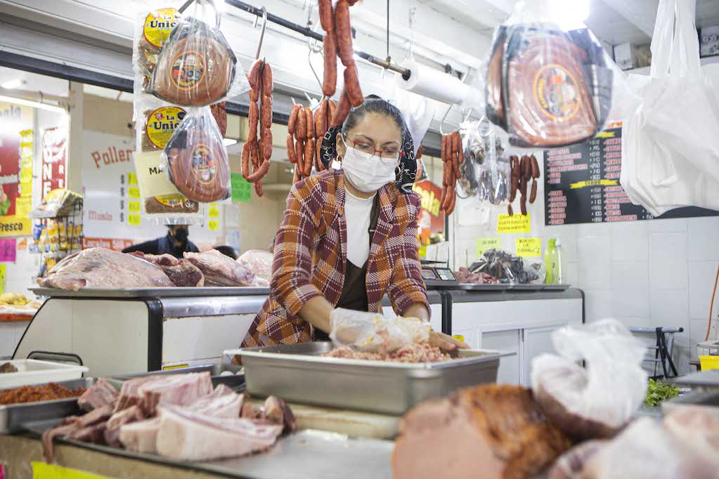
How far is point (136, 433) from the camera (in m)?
1.277
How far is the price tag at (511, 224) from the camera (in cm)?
609.4
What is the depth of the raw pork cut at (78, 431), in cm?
141.0
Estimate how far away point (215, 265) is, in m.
3.293
